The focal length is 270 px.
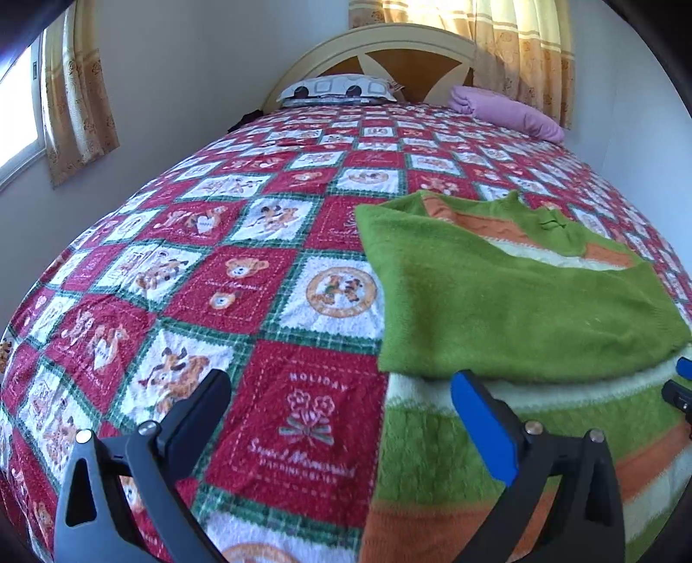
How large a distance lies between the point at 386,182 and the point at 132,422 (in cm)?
34.5

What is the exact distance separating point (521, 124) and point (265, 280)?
1.306 metres

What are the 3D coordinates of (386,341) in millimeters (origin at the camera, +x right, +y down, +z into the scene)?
(25, 24, 135)

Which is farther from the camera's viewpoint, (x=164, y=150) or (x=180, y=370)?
(x=164, y=150)

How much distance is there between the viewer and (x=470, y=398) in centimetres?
8.9

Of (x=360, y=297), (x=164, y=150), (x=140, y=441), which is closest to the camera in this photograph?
(x=140, y=441)

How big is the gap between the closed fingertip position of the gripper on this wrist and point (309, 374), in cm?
2.4

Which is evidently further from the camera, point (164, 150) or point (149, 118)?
point (164, 150)

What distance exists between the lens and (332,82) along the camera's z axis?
3.287ft

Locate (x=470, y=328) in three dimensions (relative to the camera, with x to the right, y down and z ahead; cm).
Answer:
(7.6, 1.9, 13.7)

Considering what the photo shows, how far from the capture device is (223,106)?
4.560ft

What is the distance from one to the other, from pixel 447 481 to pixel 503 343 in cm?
8.2

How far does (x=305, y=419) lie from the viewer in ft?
0.415

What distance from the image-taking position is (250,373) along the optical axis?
0.146 m

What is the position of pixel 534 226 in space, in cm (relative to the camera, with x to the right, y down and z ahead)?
(22.4, -7.9, 23.2)

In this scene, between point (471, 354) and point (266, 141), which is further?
point (266, 141)

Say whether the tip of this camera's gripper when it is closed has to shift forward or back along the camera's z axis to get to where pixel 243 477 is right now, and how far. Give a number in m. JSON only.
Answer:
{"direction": "back", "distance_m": 0.028}

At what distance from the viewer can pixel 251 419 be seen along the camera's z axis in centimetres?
12.6

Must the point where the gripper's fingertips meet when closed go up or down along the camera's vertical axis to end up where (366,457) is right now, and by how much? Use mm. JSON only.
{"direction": "down", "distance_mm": 43}

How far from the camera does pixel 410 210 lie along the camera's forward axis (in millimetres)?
240

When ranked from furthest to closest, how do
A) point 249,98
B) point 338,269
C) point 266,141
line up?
point 249,98, point 266,141, point 338,269

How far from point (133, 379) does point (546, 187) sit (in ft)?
2.052

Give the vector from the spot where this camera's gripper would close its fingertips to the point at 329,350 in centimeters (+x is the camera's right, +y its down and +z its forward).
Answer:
(-0.4, -0.2, 2.6)

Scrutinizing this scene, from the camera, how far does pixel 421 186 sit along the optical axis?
0.955ft

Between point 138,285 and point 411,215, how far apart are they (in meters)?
0.266

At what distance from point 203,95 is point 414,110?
4.876ft

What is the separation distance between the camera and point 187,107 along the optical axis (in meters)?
1.194
